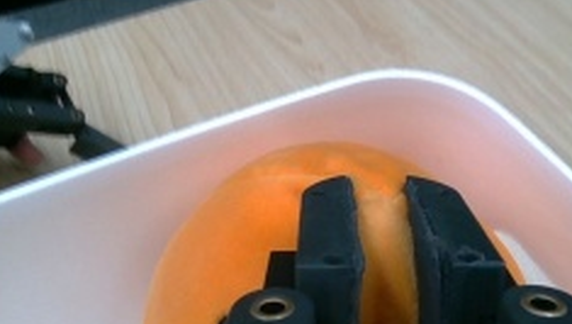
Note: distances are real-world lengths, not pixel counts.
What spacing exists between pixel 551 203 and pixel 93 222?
129 mm

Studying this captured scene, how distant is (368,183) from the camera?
118 millimetres

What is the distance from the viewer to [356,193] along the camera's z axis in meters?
0.112

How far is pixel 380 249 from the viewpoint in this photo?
0.314ft

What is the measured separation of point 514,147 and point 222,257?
0.292 ft

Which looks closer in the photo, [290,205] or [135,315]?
[290,205]

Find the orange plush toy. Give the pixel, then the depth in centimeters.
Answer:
(220, 244), 11.9 centimeters

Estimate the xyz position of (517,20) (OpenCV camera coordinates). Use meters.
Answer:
(0.184, -0.112, 0.409)

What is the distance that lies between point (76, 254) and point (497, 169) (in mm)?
128

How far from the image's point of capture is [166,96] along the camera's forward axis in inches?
14.68

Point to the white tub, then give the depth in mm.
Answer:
[62,281], 165 mm

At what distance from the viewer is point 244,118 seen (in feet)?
0.497

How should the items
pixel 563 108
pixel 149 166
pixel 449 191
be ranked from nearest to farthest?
pixel 449 191 < pixel 149 166 < pixel 563 108

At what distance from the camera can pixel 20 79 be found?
11.41 inches

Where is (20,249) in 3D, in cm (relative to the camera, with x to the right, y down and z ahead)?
(-7.2, 2.4, 15.0)

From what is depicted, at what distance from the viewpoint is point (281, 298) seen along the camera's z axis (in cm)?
7.2

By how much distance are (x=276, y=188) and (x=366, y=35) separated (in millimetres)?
307

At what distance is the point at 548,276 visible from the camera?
0.152 metres

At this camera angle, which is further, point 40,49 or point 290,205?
point 40,49
